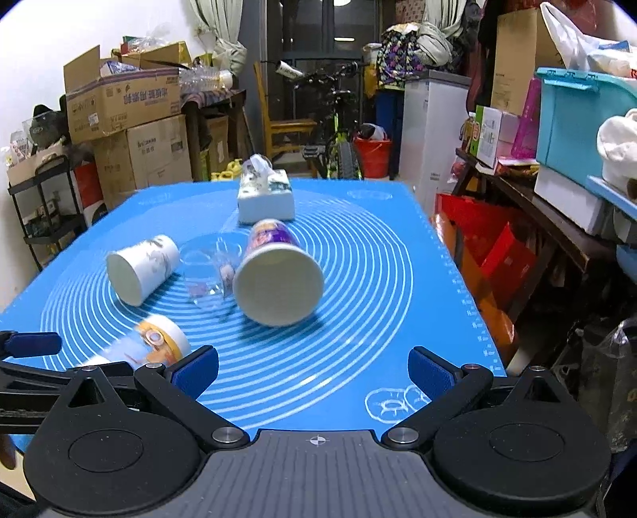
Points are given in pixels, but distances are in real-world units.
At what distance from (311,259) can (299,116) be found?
10.330ft

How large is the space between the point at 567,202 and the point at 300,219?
633mm

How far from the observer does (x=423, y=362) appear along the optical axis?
0.394 ft

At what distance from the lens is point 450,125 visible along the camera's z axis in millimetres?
1222

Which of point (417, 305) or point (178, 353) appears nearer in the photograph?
point (178, 353)

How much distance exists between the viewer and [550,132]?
50.8 cm

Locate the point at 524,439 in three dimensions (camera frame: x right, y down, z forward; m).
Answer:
(0.045, 0.034, 0.046)

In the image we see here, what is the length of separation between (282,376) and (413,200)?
46.7 cm

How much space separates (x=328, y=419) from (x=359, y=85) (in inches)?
106.37

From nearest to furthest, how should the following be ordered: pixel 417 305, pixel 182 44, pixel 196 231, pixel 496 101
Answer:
pixel 417 305 → pixel 196 231 → pixel 496 101 → pixel 182 44

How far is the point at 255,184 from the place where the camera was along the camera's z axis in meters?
0.472

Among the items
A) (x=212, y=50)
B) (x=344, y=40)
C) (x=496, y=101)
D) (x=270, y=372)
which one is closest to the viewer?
(x=270, y=372)

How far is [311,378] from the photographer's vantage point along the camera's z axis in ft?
0.775

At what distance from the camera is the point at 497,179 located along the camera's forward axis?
778 mm

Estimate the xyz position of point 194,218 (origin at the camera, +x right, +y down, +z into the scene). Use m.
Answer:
(-0.223, -0.113, 0.506)

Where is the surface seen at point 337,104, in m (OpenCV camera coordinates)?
(0.080, -0.675, 1.001)

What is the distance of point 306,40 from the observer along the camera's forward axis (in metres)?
2.416

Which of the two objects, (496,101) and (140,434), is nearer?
(140,434)

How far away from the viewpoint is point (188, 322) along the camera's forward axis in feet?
0.946

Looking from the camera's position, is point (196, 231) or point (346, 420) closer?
point (346, 420)

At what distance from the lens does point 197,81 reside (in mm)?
1148

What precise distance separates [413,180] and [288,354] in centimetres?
160.4

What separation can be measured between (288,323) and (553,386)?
9.44 inches
